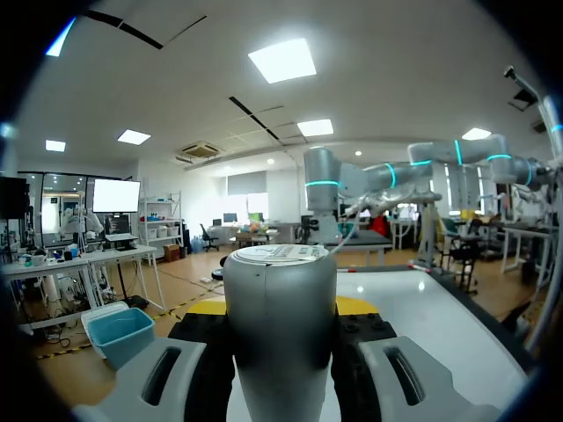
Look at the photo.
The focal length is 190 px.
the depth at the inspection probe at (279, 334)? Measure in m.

0.06 m.

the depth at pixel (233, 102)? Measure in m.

2.18 m.

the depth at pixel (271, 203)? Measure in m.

5.41 m.

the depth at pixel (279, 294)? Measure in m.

0.06 m.

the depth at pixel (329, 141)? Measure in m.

3.81 m.

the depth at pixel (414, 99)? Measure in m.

1.85 m.

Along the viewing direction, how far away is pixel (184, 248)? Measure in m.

4.13 m.

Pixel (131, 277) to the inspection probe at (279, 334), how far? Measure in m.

3.79 m.

